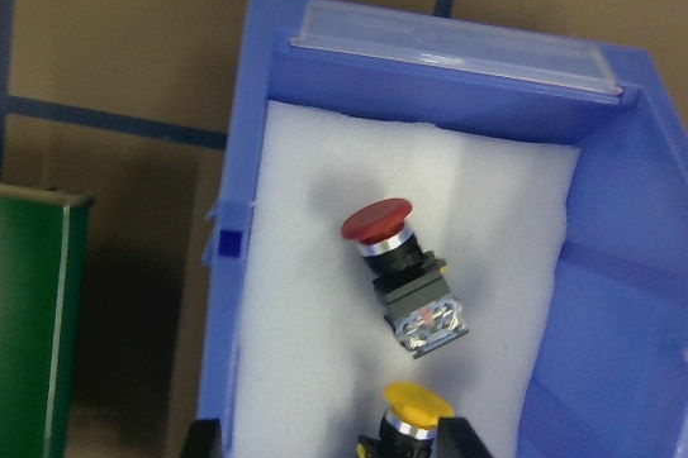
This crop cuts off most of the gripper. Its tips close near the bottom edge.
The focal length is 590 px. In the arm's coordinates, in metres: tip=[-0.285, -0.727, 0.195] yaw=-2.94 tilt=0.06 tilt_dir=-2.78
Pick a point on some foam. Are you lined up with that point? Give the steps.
Foam: at (321, 352)
Spot straight below the gripper: (288, 312)
Gap right in the picture ≈ 0.018 m
Gap up in the picture ≈ -0.024 m
Picture right, in the arm's axes = (cos(yaw), sin(yaw)) = (cos(-2.94), sin(-2.94)) = (-0.980, -0.200)
Picture up, in the arm's axes = (-sin(yaw), cos(yaw)) = (0.200, -0.980)
Move = gap right · picture right + gap up · picture up = 0.018 · (-0.980, -0.200) + (-0.024) · (0.200, -0.980) = (-0.022, 0.020) m
Goal = tip + move = (-0.285, -0.727) + (-0.022, 0.020) = (-0.307, -0.707) m
Length of the move = √((-0.022)² + 0.020²) = 0.030 m
Lined up (within 0.02 m)? 0.030 ≥ 0.02, so no
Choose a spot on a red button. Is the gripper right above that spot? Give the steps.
Red button: at (379, 219)
Spot straight below the gripper: (288, 312)
Gap right in the picture ≈ 0.043 m
Gap up in the picture ≈ 0.052 m
Picture right, in the arm's axes = (cos(yaw), sin(yaw)) = (cos(-2.94), sin(-2.94)) = (-0.980, -0.200)
Picture up, in the arm's axes = (-sin(yaw), cos(yaw)) = (0.200, -0.980)
Move = gap right · picture right + gap up · picture up = 0.043 · (-0.980, -0.200) + 0.052 · (0.200, -0.980) = (-0.032, -0.060) m
Goal = tip + move = (-0.285, -0.727) + (-0.032, -0.060) = (-0.317, -0.787) m
Length of the move = √((-0.032)² + (-0.060)²) = 0.068 m
Lined up (within 0.02 m)? 0.068 ≥ 0.02, so no
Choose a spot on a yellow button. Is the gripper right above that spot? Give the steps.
Yellow button: at (416, 405)
Spot straight below the gripper: (288, 312)
Gap right in the picture ≈ 0.065 m
Gap up in the picture ≈ -0.048 m
Picture right, in the arm's axes = (cos(yaw), sin(yaw)) = (cos(-2.94), sin(-2.94)) = (-0.980, -0.200)
Picture up, in the arm's axes = (-sin(yaw), cos(yaw)) = (0.200, -0.980)
Move = gap right · picture right + gap up · picture up = 0.065 · (-0.980, -0.200) + (-0.048) · (0.200, -0.980) = (-0.073, 0.034) m
Goal = tip + move = (-0.285, -0.727) + (-0.073, 0.034) = (-0.358, -0.693) m
Length of the move = √((-0.073)² + 0.034²) = 0.081 m
Lined up (within 0.02 m)? 0.081 ≥ 0.02, so no
